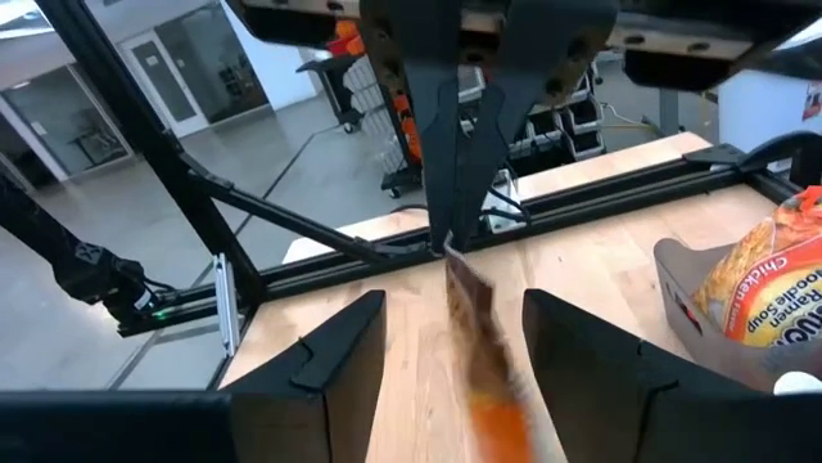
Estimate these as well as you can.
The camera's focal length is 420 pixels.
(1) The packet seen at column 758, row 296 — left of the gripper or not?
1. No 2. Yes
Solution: 1
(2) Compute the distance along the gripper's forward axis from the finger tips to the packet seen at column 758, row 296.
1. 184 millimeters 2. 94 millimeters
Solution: 1
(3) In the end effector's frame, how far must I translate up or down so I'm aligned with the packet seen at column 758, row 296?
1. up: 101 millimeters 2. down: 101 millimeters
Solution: 2
